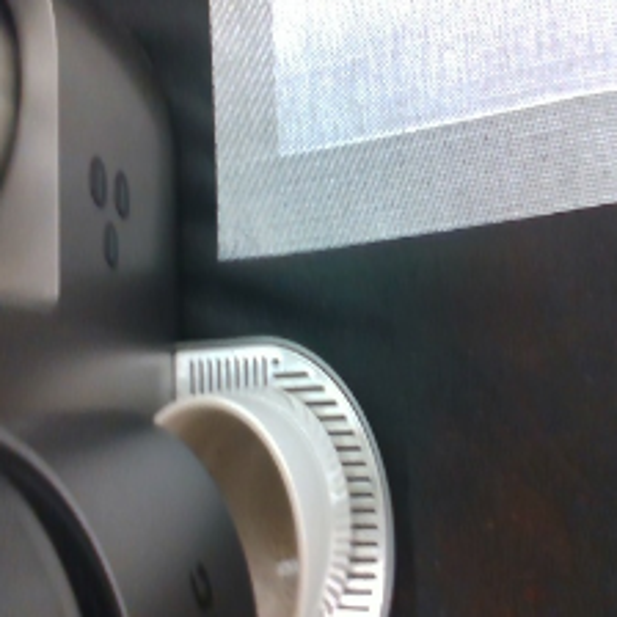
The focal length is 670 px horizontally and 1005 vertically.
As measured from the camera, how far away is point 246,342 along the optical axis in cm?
39.8

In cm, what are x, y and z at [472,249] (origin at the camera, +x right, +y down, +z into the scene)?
(8.9, -2.3, 39.0)

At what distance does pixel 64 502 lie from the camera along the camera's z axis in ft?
0.480

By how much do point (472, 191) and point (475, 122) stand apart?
0.027 m

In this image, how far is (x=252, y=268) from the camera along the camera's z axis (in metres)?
0.419

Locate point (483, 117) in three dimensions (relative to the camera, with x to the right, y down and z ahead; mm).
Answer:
(96, -75, 394)

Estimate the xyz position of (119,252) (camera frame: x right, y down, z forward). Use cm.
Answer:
(-10.3, -2.0, 35.1)

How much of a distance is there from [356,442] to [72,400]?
15.0 centimetres

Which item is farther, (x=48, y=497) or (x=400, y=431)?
(x=400, y=431)

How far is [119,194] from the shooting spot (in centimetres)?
35.4

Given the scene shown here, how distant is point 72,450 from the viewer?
0.161 meters

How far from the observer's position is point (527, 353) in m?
0.380

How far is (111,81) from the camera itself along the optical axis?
35.4cm

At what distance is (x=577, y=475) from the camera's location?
0.370 m

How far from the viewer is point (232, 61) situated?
43.3 centimetres

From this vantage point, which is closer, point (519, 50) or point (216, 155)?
point (519, 50)

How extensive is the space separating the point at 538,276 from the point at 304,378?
0.137 meters

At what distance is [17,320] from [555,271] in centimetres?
27.4

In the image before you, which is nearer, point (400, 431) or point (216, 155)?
point (400, 431)

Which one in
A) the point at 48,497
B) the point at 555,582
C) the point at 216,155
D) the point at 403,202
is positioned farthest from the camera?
the point at 216,155

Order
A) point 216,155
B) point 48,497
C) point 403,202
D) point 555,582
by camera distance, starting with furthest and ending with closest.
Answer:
point 216,155, point 403,202, point 555,582, point 48,497

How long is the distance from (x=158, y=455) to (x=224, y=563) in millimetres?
28

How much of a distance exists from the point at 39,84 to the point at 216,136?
0.455 feet
